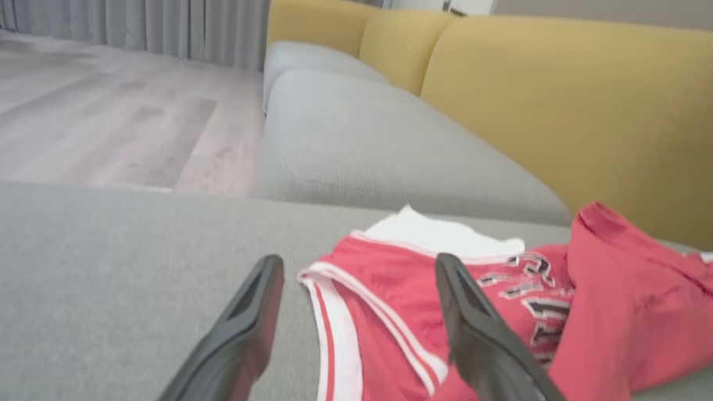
Q1. does the spot at pixel (x=163, y=373) exceed 1.2 feet in distance from the camera
True or false?
A1. false

Q2. does the spot at pixel (x=282, y=58) exceed 4.4 feet in distance from the camera
True or false?
A2. true

Q3. does the spot at pixel (x=650, y=184) exceed 1 foot in distance from the camera
True or false?
A3. true

Q4. does the spot at pixel (x=192, y=255) exceed 0.51 feet in distance from the camera
True or false?
A4. true

Q5. does the spot at pixel (x=428, y=67) exceed 10 feet in distance from the camera
True or false?
A5. false

